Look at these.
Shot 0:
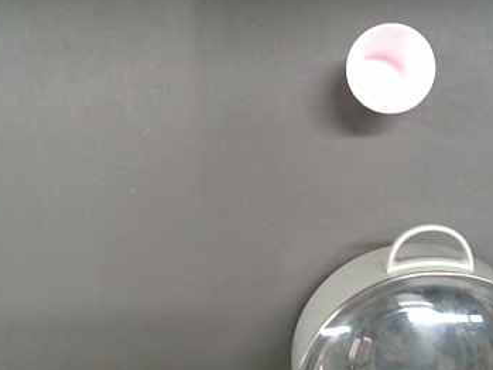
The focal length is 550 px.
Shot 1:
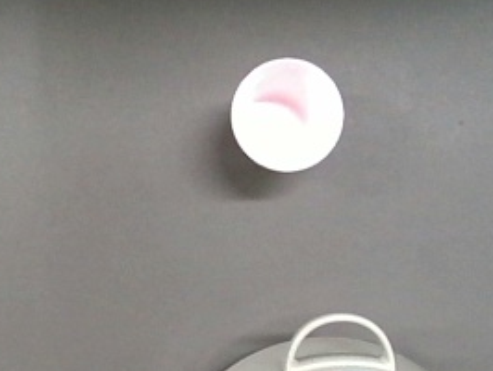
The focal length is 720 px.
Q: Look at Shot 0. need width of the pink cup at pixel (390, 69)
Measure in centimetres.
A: 7.9
